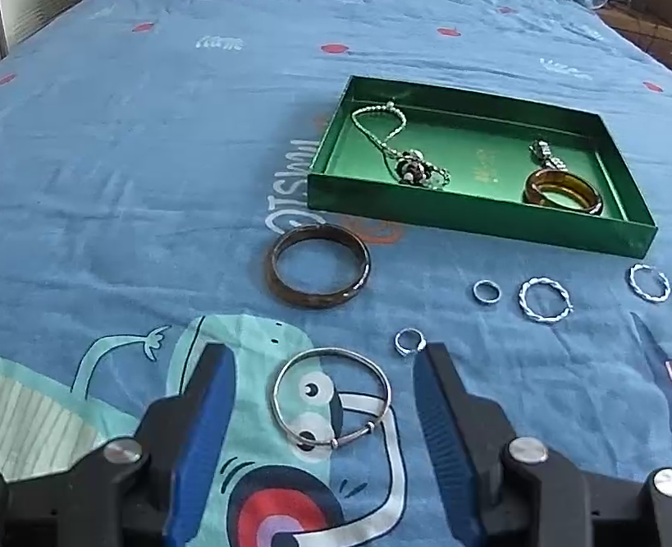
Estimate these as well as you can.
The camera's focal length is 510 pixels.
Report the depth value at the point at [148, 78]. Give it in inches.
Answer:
24.3in
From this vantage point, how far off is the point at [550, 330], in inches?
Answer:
13.0in
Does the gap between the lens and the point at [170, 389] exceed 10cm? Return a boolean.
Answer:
true
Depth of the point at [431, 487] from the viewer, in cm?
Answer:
25.9cm
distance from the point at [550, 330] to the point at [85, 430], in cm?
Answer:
31.0cm
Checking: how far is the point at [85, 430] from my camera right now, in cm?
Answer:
26.9cm
